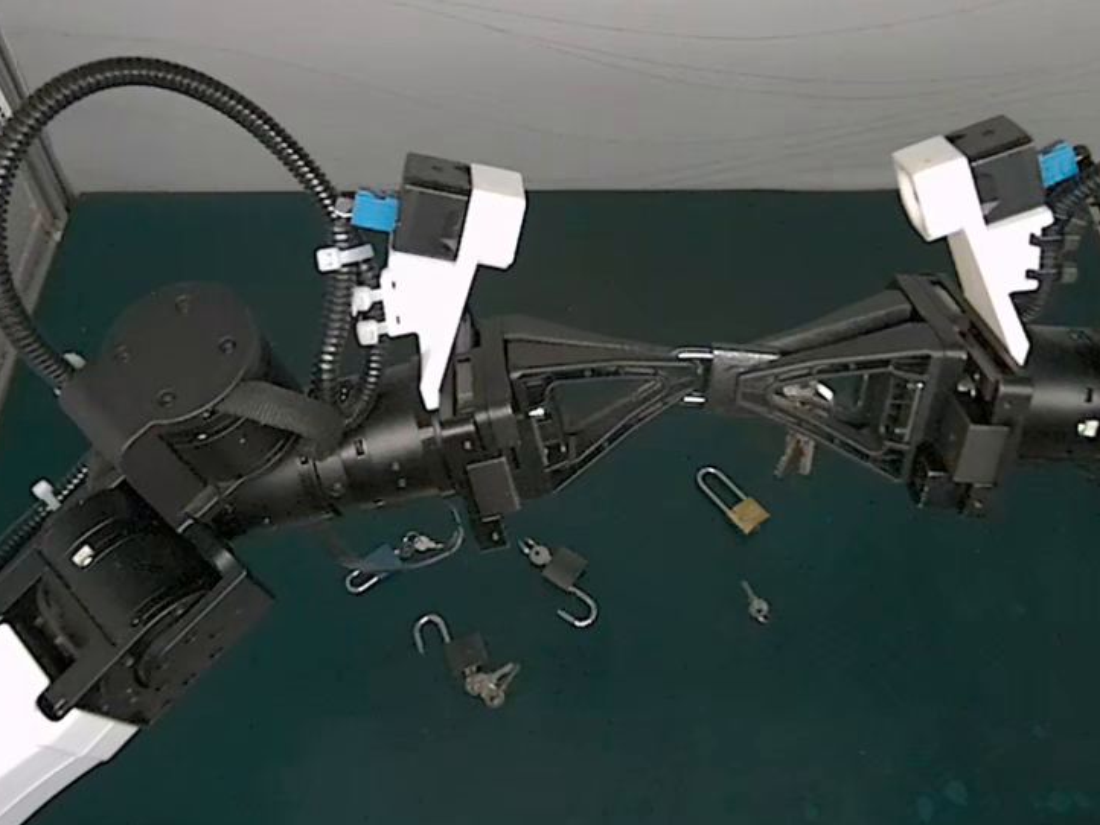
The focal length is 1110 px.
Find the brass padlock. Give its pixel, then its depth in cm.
(747, 515), 98.0 cm
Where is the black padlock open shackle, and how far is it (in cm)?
(567, 565), 95.0 cm
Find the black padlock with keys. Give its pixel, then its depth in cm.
(491, 681), 88.5 cm
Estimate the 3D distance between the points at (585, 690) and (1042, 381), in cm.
55.4
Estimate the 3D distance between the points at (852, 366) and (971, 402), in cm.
4.8
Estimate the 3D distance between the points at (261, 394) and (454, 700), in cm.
58.2
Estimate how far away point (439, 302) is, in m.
0.42
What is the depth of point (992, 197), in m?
0.42
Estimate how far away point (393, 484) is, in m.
0.45
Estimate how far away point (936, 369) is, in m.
0.43
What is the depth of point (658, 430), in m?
0.46
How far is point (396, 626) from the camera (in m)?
0.92
